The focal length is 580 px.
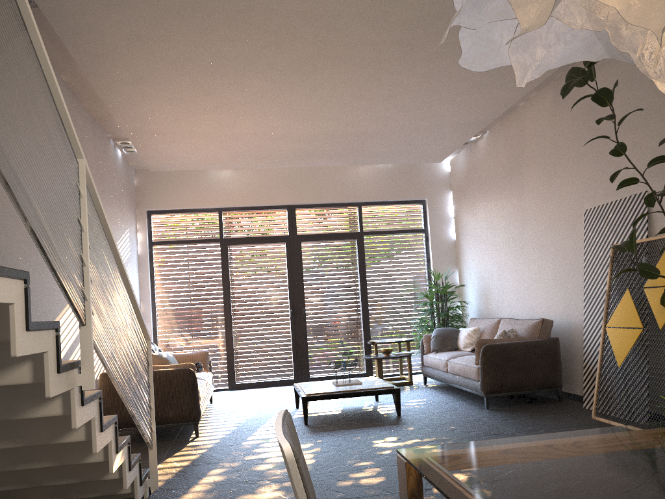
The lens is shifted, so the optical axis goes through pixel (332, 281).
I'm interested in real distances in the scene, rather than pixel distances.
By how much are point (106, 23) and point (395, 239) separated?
616cm

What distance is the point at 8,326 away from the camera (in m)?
1.87

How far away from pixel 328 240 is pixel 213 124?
10.6ft

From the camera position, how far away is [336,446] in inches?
194

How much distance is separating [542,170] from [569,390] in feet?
8.38

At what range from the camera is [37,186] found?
1944 mm

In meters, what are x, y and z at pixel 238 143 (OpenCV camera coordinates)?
(-1.24, -1.81, 7.57)

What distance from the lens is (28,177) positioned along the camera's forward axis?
1.87 metres

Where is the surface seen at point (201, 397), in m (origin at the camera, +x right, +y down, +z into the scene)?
(-1.35, 1.21, 5.94)

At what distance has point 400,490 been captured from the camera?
1.78 metres

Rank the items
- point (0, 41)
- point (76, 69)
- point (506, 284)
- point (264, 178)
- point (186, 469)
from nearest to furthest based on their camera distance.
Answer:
point (0, 41)
point (186, 469)
point (76, 69)
point (506, 284)
point (264, 178)

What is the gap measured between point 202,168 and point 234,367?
10.2 ft

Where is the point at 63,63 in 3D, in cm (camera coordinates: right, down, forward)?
(-244, -197, 520)

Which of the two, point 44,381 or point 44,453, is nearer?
point 44,381

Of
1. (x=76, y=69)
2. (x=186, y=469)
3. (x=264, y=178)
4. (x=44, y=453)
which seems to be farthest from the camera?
(x=264, y=178)

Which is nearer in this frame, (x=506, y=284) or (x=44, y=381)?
(x=44, y=381)

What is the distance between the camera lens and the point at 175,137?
713 cm

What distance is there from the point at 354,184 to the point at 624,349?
17.7 feet

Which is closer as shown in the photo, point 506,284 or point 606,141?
point 606,141

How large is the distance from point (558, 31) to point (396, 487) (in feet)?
9.91

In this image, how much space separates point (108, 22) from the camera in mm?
4311

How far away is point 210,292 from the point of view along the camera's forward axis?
919 centimetres

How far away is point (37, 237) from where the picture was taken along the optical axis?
1.92 metres
